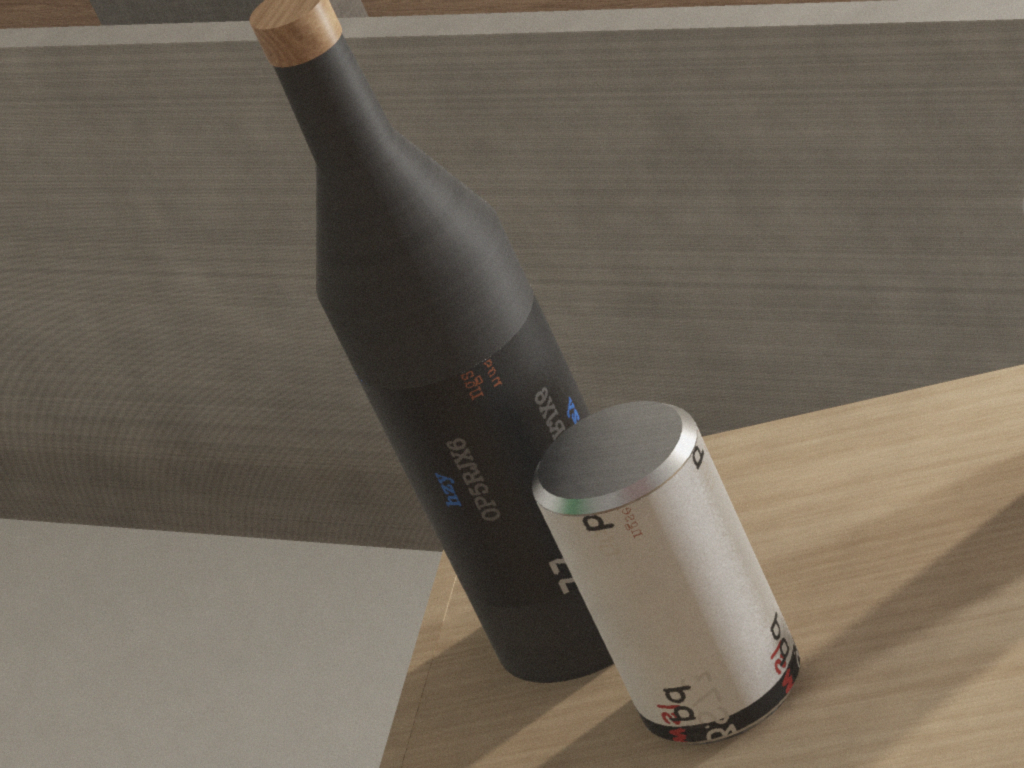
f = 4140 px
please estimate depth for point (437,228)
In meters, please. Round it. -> 1.6 meters
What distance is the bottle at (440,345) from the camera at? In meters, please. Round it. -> 1.6 meters
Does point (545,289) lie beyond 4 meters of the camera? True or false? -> False
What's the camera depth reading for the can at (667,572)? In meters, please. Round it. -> 1.5 meters
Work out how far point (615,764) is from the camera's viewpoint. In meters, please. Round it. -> 1.6 meters
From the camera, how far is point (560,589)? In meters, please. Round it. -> 1.6 meters
